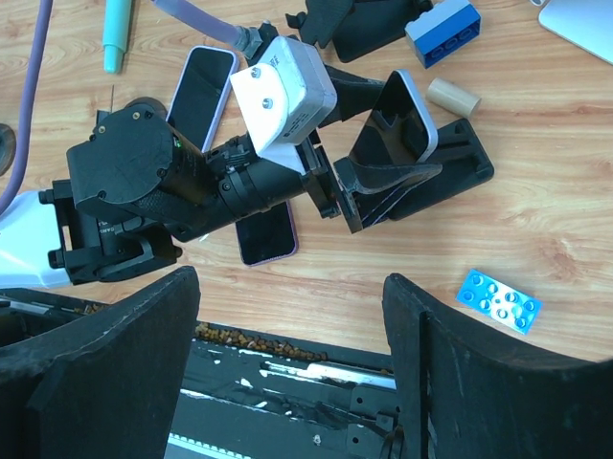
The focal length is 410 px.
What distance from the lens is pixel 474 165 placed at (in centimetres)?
40.0

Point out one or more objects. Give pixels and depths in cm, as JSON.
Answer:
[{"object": "black phone stand", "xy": [469, 158], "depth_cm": 39.8}]

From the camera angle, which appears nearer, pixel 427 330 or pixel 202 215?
pixel 427 330

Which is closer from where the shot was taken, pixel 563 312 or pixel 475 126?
pixel 563 312

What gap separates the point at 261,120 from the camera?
215mm

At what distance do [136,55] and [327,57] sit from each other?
0.975 ft

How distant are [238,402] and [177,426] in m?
0.09

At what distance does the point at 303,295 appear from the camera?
1.521 ft

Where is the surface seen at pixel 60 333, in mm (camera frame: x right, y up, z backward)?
(-52, -22, -87)

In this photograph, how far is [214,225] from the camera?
0.29 metres

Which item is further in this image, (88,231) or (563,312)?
(563,312)

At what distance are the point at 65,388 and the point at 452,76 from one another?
454 mm

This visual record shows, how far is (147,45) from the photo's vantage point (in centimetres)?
59.0

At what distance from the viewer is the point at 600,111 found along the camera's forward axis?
38.1 centimetres

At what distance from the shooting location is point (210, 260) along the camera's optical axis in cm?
51.2

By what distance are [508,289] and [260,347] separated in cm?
28.3

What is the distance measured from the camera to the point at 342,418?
43.1 centimetres

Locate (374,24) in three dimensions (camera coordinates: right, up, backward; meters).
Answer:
(0.078, 0.233, -0.463)
